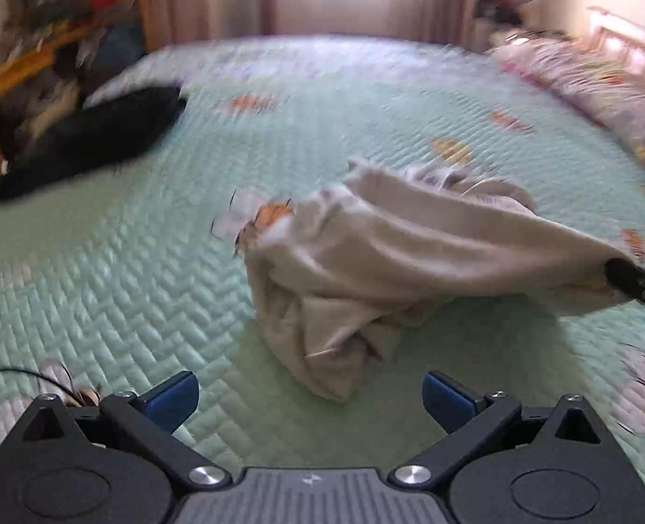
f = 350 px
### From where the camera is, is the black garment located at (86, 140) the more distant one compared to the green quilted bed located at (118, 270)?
Yes

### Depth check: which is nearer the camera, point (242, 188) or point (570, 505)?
Point (570, 505)

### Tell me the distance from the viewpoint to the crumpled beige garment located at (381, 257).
216 millimetres

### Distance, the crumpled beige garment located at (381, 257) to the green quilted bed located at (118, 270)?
278 millimetres

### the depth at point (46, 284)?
311 millimetres

